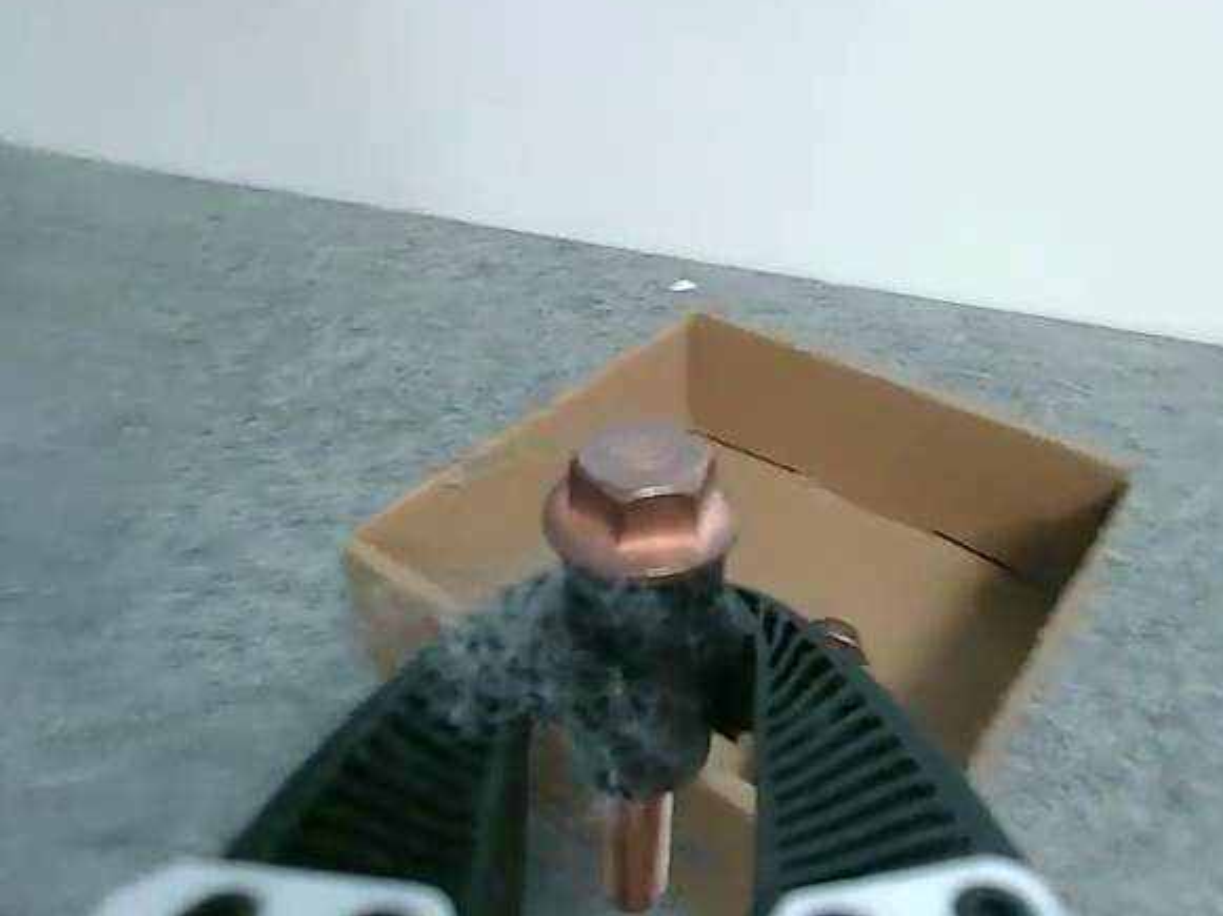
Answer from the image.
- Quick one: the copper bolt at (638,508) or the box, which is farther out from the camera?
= box
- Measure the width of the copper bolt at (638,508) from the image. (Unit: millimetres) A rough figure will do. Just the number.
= 18
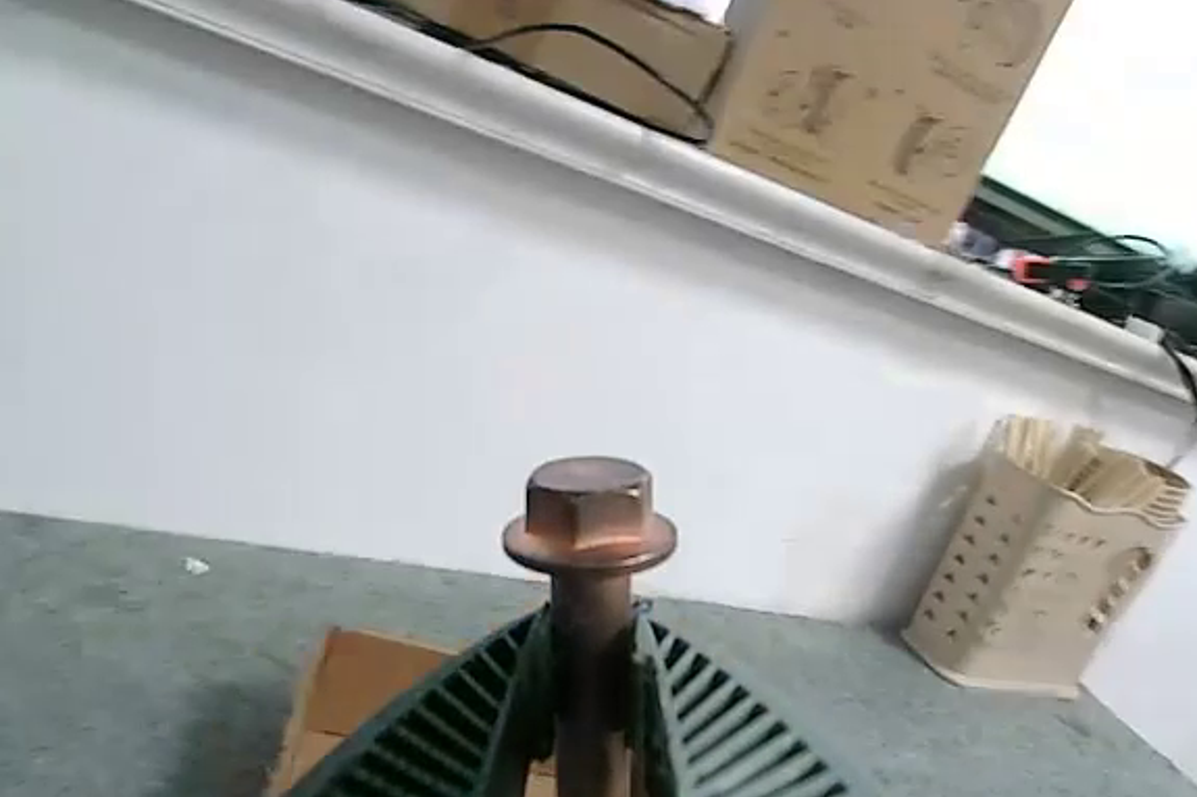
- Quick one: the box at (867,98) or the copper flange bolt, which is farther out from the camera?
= box
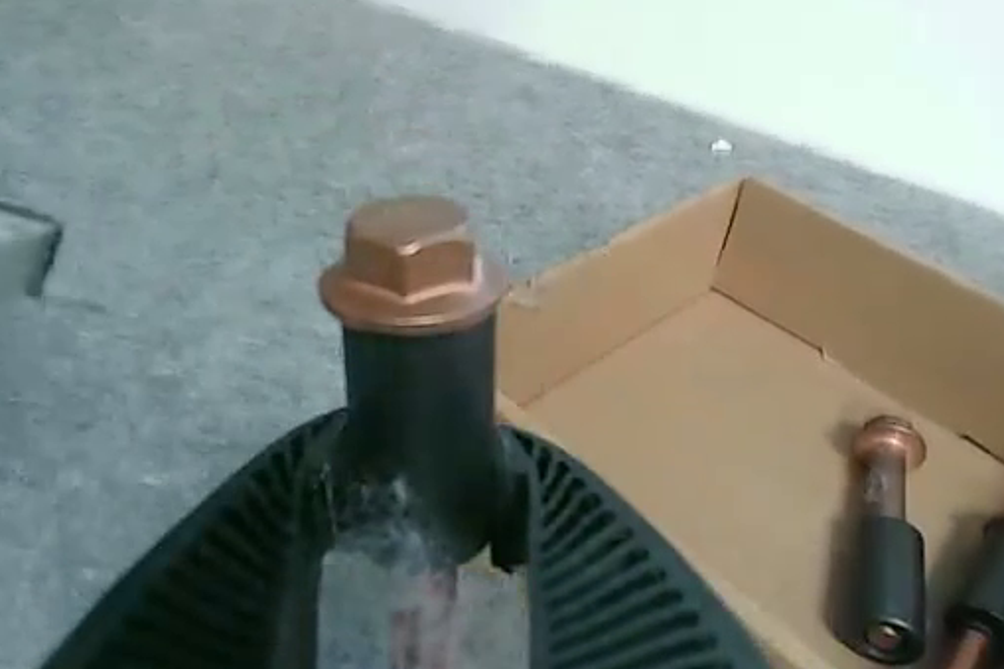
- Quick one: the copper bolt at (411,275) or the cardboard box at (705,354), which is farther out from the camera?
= cardboard box
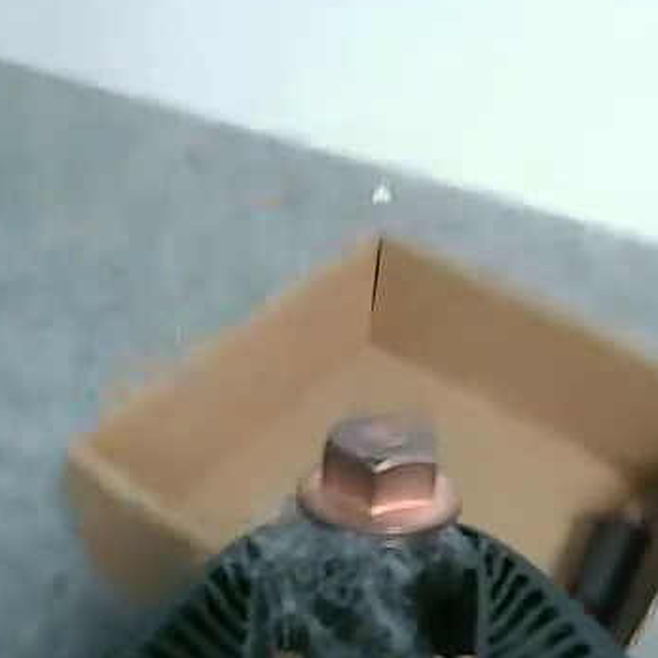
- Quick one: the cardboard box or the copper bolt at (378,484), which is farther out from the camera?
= cardboard box
